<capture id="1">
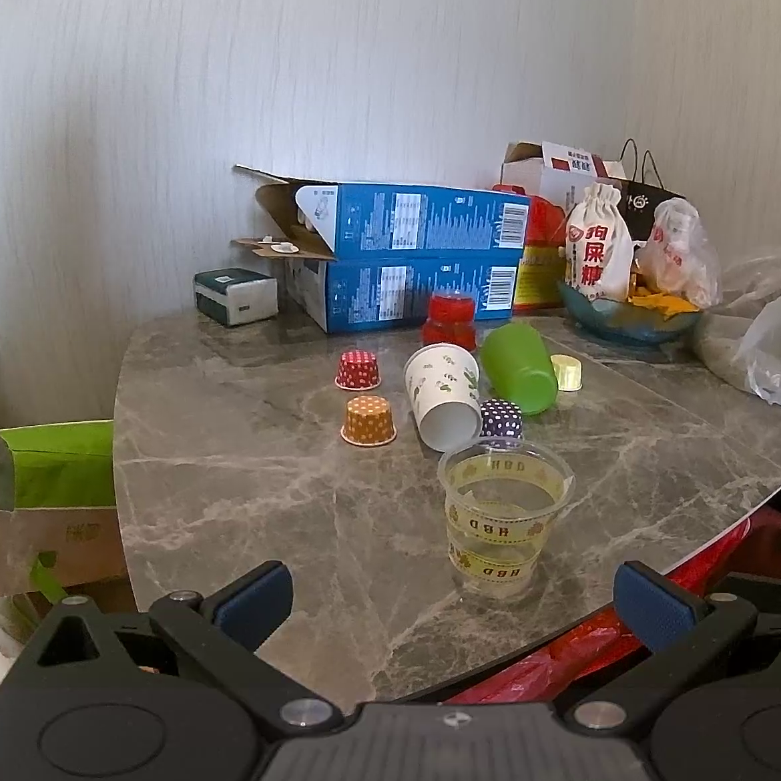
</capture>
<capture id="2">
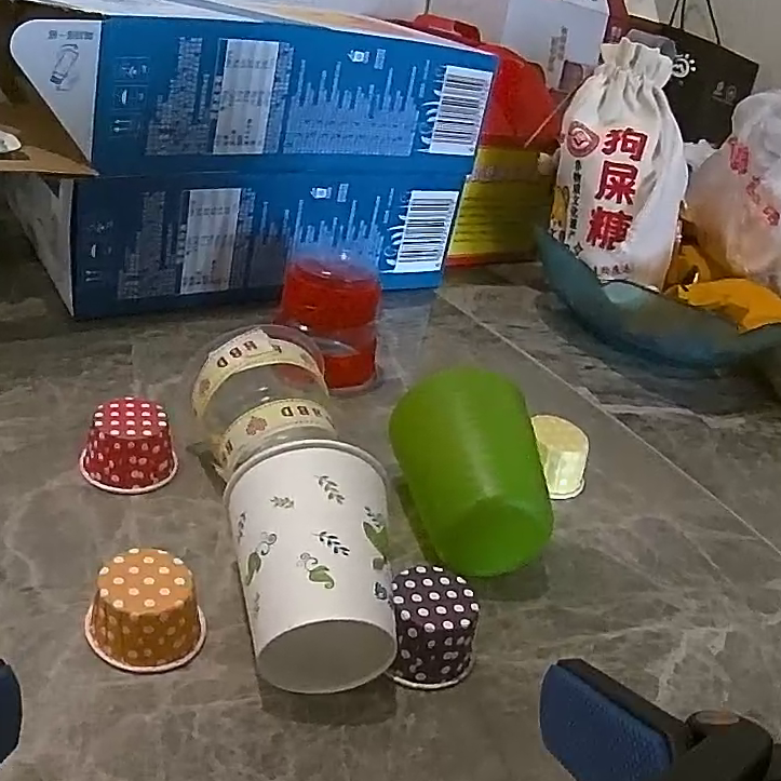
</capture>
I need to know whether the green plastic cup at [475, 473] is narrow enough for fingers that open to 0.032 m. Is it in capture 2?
no

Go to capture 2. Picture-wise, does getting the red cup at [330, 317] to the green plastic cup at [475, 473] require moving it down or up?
down

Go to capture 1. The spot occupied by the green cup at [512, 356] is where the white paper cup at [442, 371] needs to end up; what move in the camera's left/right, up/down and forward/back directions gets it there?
0.068 m to the right; 0.025 m up; 0.062 m forward

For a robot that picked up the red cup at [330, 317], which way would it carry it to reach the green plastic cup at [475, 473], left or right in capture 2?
right

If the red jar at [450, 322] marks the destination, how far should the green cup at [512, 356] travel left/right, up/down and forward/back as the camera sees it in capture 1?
0.062 m to the left; 0.064 m up; 0.119 m forward

